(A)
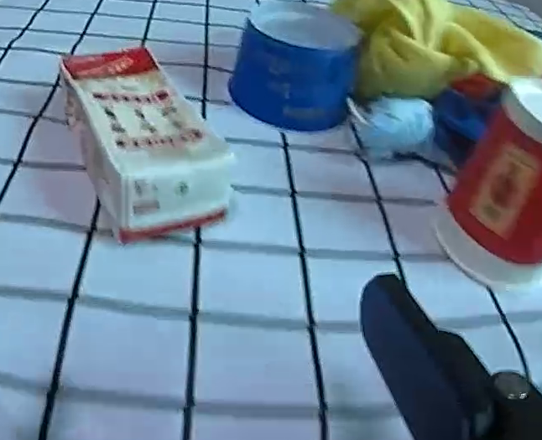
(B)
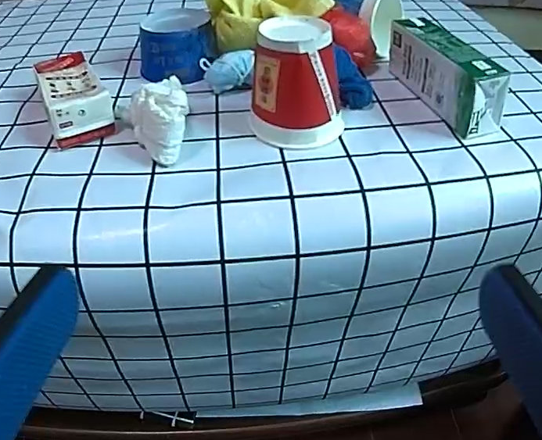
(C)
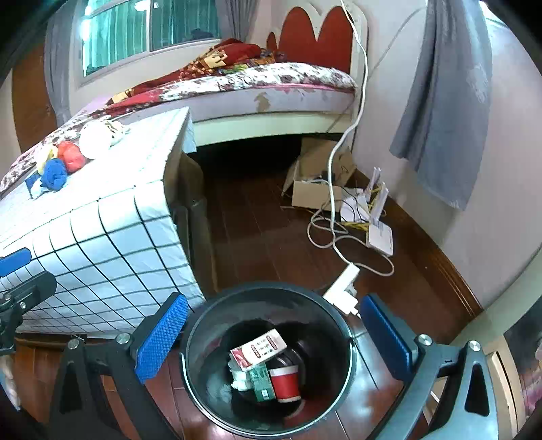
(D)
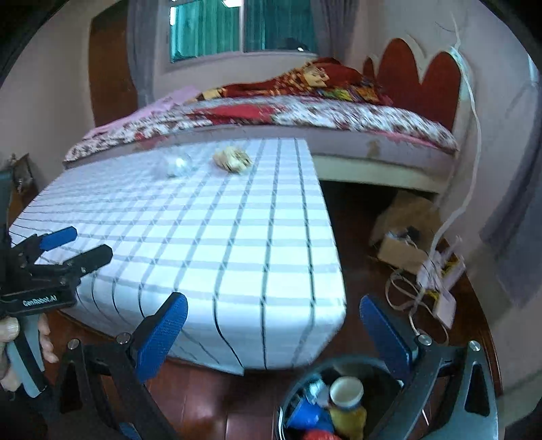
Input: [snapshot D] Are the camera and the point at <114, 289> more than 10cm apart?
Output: yes
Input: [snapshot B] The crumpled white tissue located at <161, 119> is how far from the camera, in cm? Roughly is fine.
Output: The crumpled white tissue located at <161, 119> has a depth from the camera of 31cm.
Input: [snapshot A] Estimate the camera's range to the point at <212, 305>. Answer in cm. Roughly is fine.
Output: Measured from the camera, the point at <212, 305> is 19cm away.
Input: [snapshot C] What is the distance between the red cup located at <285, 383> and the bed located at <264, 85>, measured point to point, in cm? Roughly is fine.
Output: Going straight from the red cup located at <285, 383> to the bed located at <264, 85> covers 89cm.
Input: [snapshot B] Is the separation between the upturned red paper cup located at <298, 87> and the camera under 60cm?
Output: yes
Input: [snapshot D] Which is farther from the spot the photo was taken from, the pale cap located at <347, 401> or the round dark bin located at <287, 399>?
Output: From the camera's viewpoint, the farther of the pale cap located at <347, 401> and the round dark bin located at <287, 399> is the pale cap.
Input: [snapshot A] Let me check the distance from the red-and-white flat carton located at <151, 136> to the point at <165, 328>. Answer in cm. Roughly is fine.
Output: Measured in 3D, the distance from the red-and-white flat carton located at <151, 136> to the point at <165, 328> is 8cm.
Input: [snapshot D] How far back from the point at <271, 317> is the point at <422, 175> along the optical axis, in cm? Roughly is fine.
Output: Along the depth axis, the point at <422, 175> lies beyond the point at <271, 317> by 50cm.
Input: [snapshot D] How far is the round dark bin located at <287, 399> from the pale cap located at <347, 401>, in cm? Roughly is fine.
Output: As the crow flies, the round dark bin located at <287, 399> to the pale cap located at <347, 401> is 17cm.
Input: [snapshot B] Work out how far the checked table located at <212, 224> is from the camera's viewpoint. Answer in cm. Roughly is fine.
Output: The checked table located at <212, 224> sits 29cm from the camera.
